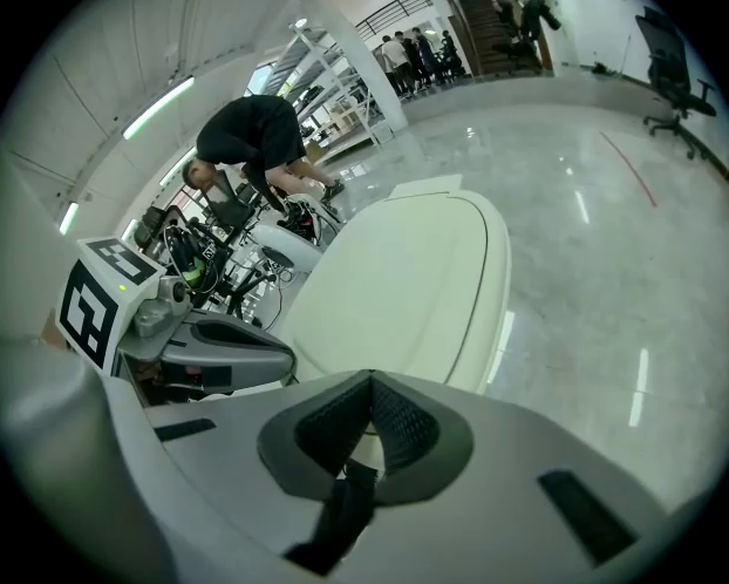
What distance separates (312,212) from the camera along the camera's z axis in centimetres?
76.3

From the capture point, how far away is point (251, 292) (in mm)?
1387

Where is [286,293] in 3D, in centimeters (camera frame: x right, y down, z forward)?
(-49.6, 1.3, 107.4)

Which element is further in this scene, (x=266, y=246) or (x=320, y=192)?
(x=320, y=192)

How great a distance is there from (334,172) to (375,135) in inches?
29.52

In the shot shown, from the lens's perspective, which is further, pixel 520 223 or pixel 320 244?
pixel 320 244

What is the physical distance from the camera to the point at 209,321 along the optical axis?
0.450 ft

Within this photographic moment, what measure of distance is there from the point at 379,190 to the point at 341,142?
2430 millimetres

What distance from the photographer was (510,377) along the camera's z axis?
0.32 m

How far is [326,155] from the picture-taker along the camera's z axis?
8.612ft

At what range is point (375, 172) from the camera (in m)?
1.37

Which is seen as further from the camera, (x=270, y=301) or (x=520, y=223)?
(x=270, y=301)

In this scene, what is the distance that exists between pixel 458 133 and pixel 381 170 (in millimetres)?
754

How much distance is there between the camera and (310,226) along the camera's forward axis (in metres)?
0.83

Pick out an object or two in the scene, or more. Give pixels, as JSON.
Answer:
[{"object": "lid", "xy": [403, 283]}]

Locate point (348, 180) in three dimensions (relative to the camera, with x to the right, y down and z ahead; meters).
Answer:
(-0.172, -1.167, 1.648)

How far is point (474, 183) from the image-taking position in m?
0.68

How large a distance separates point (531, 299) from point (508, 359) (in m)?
0.18
